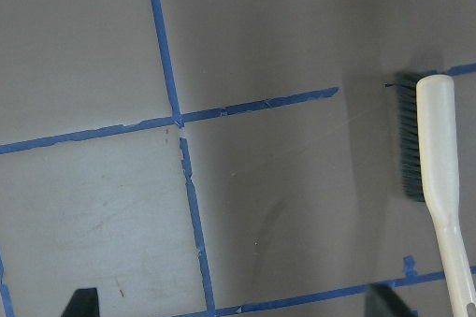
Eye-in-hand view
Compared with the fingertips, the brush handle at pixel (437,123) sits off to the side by 24 centimetres right.
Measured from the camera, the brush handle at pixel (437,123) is 45 centimetres away.
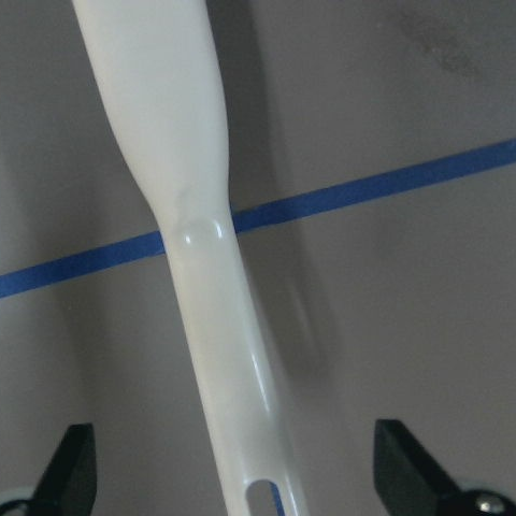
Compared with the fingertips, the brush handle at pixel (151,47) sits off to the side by 3 centimetres left.
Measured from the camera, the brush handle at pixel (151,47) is 17 centimetres away.
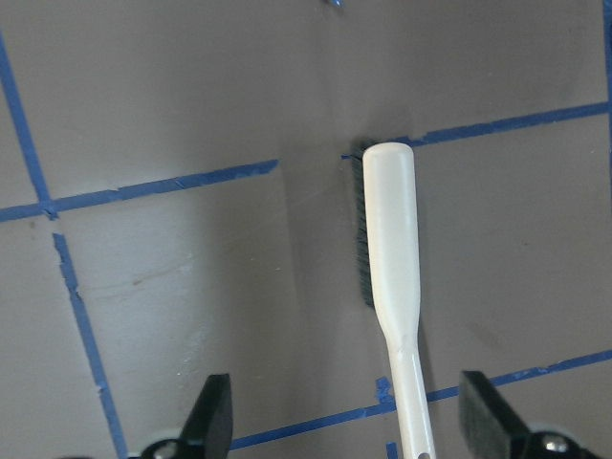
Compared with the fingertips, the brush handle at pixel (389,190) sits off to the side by 5 centimetres right.
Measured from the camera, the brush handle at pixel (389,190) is 35 centimetres away.
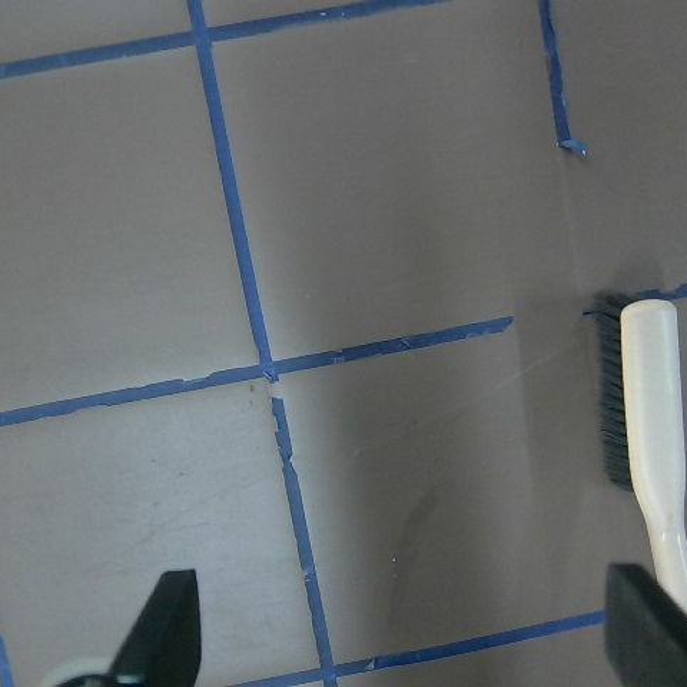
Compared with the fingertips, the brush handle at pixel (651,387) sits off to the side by 20 centimetres right.
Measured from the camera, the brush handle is 46 centimetres away.
